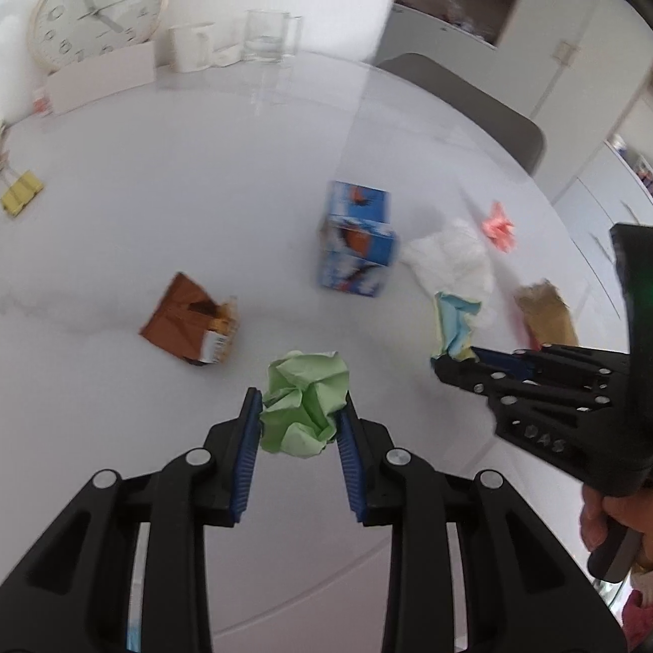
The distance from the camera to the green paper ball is 4.3 inches.
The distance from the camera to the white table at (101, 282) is 8.0 inches.
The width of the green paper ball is 1.2 inches.
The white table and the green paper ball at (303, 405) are 7.5 inches apart.
